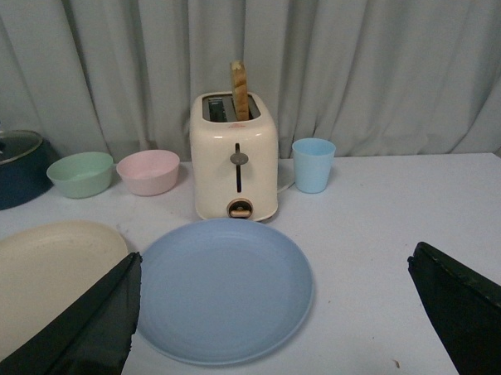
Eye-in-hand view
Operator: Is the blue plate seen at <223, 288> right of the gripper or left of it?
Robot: Left
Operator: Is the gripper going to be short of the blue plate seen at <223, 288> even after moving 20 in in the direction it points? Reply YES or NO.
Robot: NO
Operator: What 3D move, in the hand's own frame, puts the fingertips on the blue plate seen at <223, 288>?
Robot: Left 1.0 in, then down 10.2 in, then forward 8.6 in
